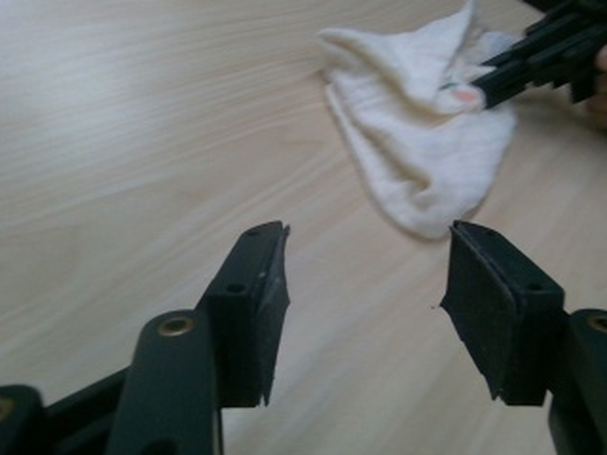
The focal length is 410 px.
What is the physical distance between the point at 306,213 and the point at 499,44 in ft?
0.84

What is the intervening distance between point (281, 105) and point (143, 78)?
0.08 metres

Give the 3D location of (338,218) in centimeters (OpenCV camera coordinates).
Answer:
(1.8, -0.4, 20.9)

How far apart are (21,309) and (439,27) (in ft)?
1.03

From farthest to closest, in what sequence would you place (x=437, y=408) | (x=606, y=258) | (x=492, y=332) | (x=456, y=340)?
(x=606, y=258) → (x=456, y=340) → (x=437, y=408) → (x=492, y=332)

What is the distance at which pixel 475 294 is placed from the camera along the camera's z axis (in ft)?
0.28

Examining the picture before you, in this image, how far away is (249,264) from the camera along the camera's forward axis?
83 mm

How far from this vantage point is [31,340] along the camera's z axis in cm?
14.6

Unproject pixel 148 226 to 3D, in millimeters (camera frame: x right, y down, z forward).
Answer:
(-68, 0, 184)

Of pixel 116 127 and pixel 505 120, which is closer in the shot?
pixel 116 127

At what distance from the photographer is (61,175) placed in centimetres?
19.1

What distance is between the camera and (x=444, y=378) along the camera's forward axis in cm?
16.7

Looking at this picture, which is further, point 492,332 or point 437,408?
point 437,408

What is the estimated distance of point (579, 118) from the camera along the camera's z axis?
0.33 metres

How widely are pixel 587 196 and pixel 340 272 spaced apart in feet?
0.65

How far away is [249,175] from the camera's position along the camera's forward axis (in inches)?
8.47

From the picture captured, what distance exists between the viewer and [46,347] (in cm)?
14.6

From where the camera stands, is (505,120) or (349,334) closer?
(349,334)

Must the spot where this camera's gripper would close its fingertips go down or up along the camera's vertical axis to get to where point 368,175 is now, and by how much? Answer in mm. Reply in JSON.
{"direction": "up", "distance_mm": 36}

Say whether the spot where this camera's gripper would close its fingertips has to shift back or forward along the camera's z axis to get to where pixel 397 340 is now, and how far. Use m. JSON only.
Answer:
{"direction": "forward", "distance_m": 0.062}

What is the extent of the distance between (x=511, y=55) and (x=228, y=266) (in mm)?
302

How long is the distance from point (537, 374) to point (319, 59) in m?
0.28

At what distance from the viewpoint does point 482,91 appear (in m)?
0.29

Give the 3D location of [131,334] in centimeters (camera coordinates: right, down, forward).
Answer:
(-6.3, 3.9, 15.4)

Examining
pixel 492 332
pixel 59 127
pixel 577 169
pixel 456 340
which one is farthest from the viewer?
pixel 577 169

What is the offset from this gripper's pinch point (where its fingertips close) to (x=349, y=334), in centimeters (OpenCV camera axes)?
(0.3, 3.8, 5.9)

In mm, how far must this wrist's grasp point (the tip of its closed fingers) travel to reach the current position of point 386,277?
85
